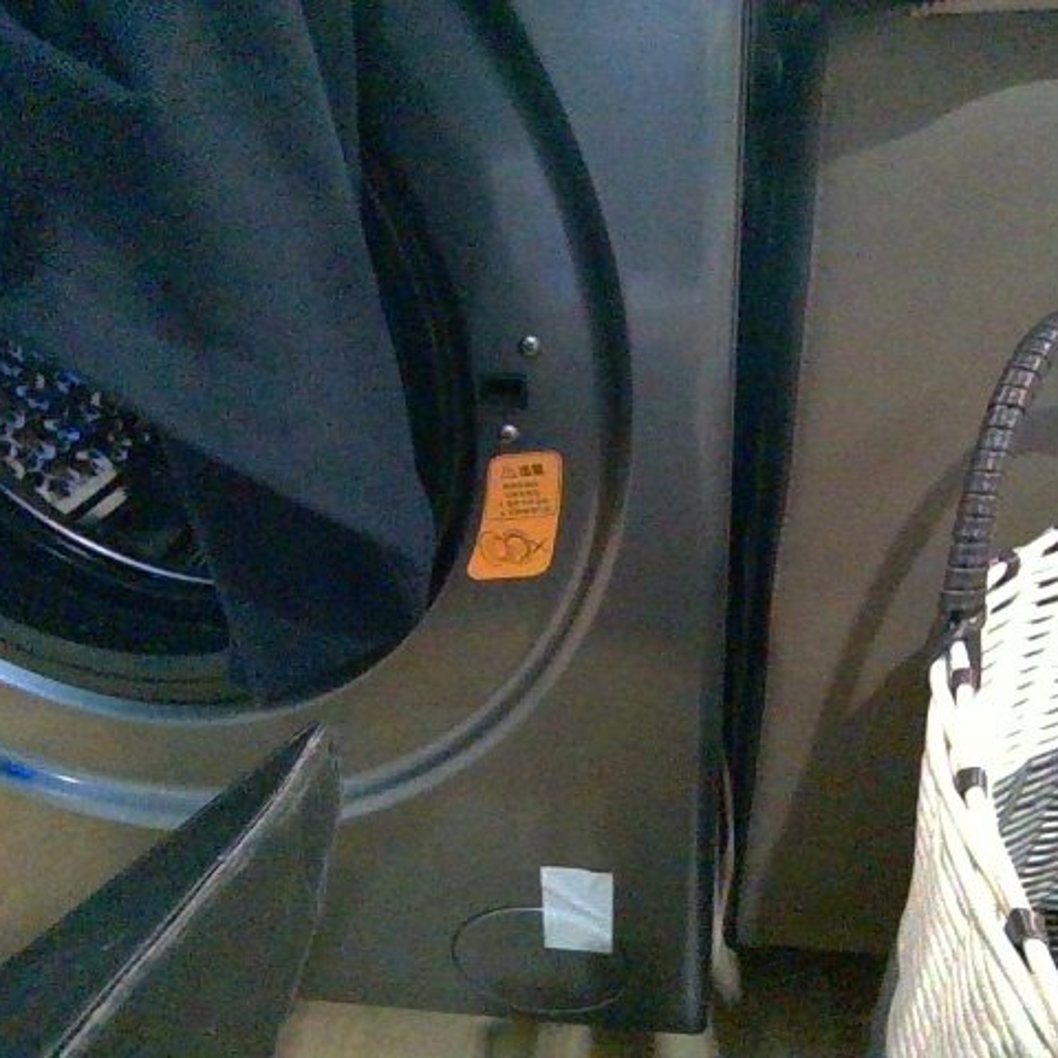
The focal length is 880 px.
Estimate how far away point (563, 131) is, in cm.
29.2
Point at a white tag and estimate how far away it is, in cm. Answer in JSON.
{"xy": [576, 898], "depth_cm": 50.2}
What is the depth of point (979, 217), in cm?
31.0
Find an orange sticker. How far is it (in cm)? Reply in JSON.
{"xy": [516, 534], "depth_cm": 37.6}
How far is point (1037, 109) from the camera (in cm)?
29.1
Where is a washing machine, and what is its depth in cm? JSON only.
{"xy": [527, 849], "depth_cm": 48.2}
